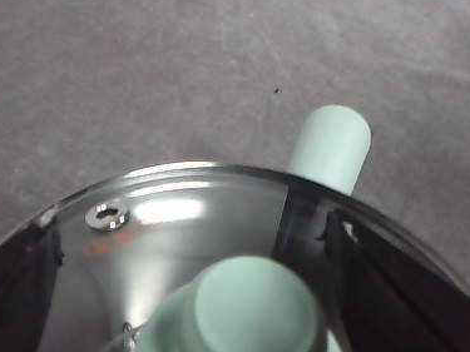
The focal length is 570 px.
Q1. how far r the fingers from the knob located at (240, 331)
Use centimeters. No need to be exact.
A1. About 2 centimeters.

